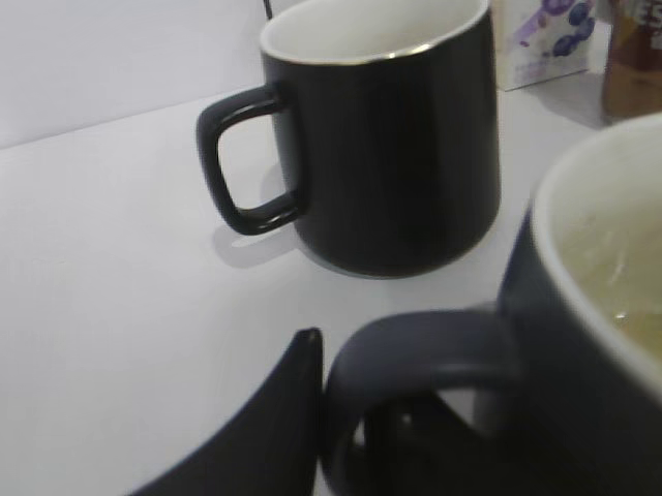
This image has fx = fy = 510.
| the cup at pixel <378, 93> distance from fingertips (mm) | 85 |
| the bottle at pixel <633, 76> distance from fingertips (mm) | 201 |
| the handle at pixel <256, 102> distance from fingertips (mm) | 98 |
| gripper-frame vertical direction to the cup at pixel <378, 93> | up |
